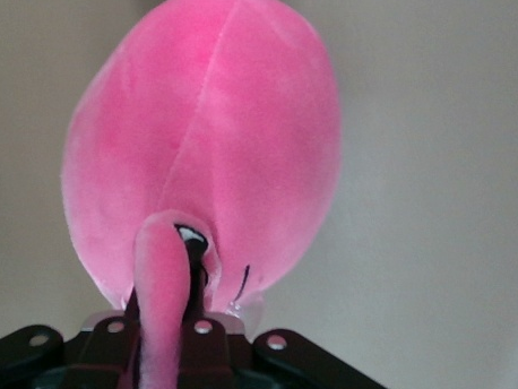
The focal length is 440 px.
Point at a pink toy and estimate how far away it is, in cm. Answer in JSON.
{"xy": [206, 127], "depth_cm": 16.5}
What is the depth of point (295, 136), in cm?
18.1
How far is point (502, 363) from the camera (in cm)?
48.6
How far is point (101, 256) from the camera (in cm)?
16.7
